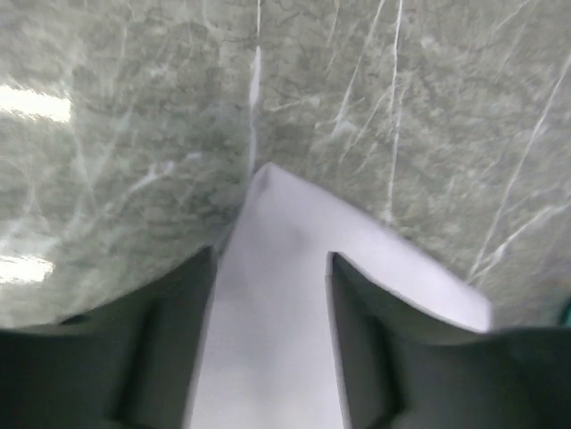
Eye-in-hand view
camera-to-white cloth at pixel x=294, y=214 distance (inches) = 9
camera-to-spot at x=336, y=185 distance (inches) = 9
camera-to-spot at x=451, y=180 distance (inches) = 11
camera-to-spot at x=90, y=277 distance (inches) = 7
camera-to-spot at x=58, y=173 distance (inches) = 6
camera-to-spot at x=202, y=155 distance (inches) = 7
